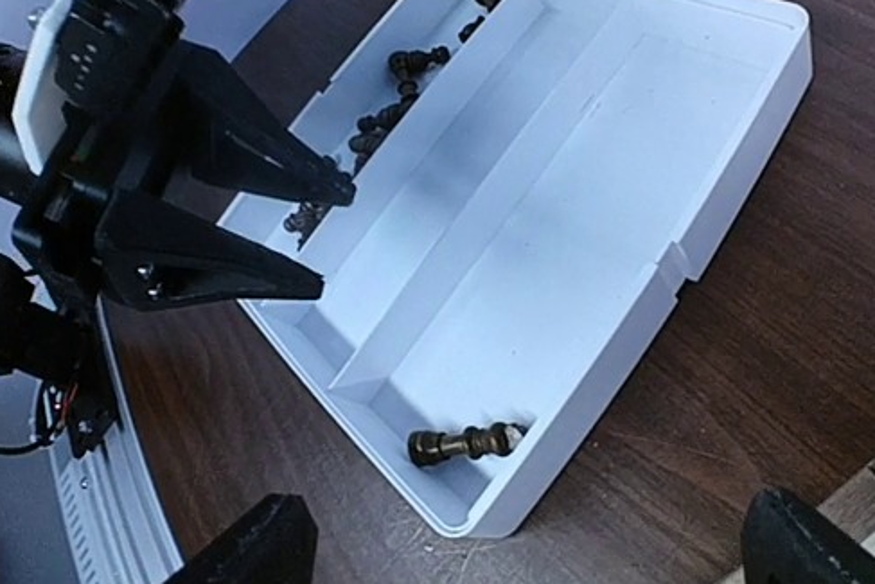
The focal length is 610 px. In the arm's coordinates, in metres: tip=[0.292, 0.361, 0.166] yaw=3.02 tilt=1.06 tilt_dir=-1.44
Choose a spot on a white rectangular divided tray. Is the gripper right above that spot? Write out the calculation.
White rectangular divided tray: pixel (568, 175)
Going straight down, the gripper lands at: (690, 544)
Offset right in the image ≈ -0.038 m
Offset up in the image ≈ 0.185 m
Image right, in the arm's axes = (cos(yaw), sin(yaw)) = (cos(3.02), sin(3.02)) = (-0.993, 0.121)
Image up, in the arm's axes = (-sin(yaw), cos(yaw)) = (-0.121, -0.993)
Move = offset right × image right + offset up × image up = -0.038 × (-0.993, 0.121) + 0.185 × (-0.121, -0.993) = (0.015, -0.188) m
New position = tip + move = (0.292, 0.361) + (0.015, -0.188) = (0.307, 0.173) m
Length of the move = √(0.015² + (-0.188)²) = 0.189 m
Lined up (within 0.02 m)? 0.189 ≥ 0.02, so no
